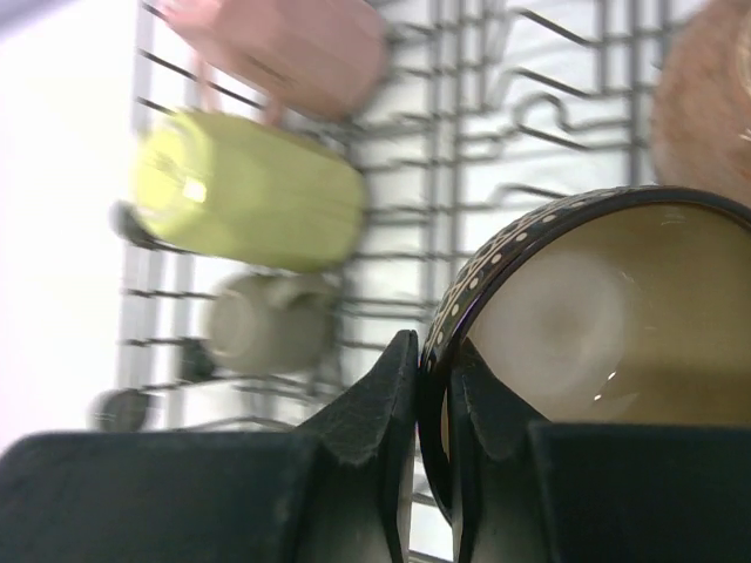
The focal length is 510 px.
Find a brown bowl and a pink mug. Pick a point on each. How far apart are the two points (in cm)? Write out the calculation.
Brown bowl: at (635, 290), depth ≈ 16.4 cm
Pink mug: at (299, 47), depth ≈ 27.4 cm
Offset in the image plane ≈ 19.0 cm
Depth offset = 27.4 - 16.4 = 11.0 cm
Distance = √(offset in the image plane² + depth offset²) = √(19.0² + 11.0²) = 22.0 cm
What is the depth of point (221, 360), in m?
0.30
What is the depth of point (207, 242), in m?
0.25
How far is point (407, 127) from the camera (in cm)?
32.7
